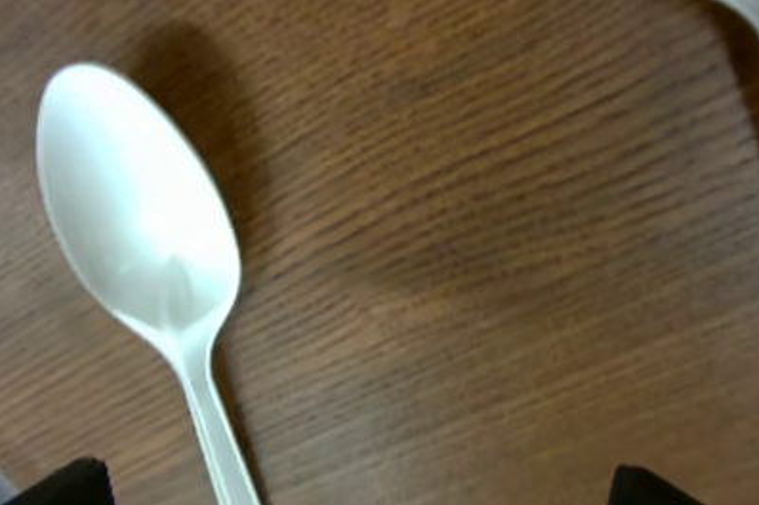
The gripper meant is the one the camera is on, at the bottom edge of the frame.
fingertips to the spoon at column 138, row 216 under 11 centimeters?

yep

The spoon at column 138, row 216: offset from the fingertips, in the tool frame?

4.5 centimeters left, 2.7 centimeters up and 4.7 centimeters forward

